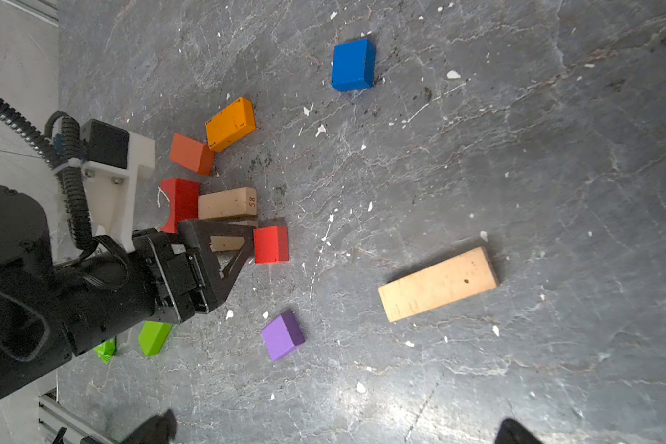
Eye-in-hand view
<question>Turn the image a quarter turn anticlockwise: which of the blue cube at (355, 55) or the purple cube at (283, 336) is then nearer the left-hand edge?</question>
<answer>the blue cube</answer>
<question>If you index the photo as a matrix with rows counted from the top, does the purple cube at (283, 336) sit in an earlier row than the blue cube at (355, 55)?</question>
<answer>no</answer>
